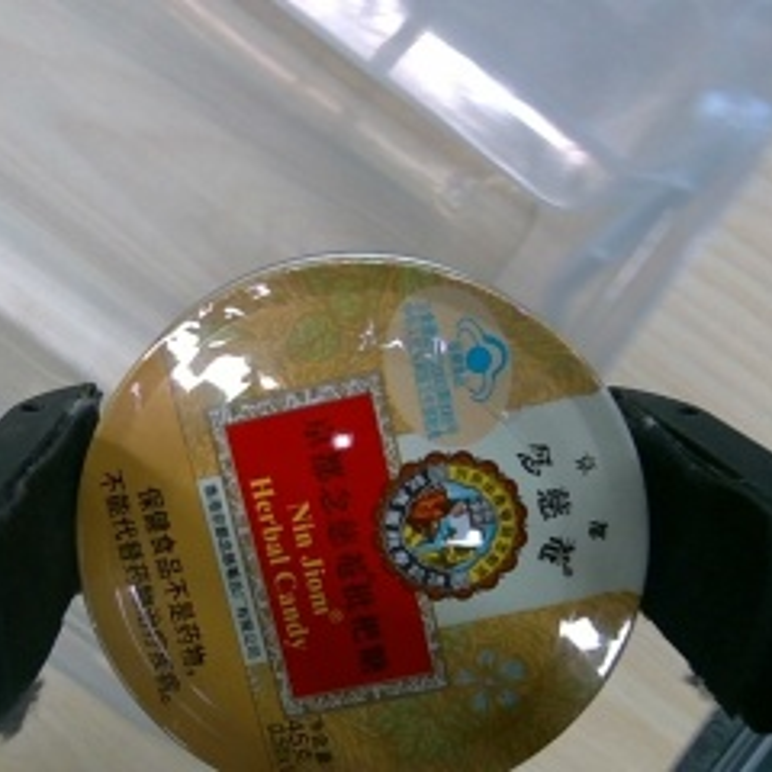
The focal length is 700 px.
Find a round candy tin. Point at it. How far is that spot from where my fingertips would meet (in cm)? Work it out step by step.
Where the fingertips would meet: pixel (343, 426), depth ≈ 11.2 cm
Round candy tin: pixel (368, 532), depth ≈ 7.4 cm
Forward = object depth − fingertip depth = 7.4 − 11.2 = -3.8 cm
Right of the fingertips ≈ 0.0 cm
Down from the fingertips ≈ 0.9 cm
Straight-line distance = √(forward² + right² + down²) = √((-3.8)² + 0.0² + 0.9²) = 3.9 cm
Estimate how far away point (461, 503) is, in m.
0.074
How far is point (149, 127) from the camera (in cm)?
23.0
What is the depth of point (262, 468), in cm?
7.4
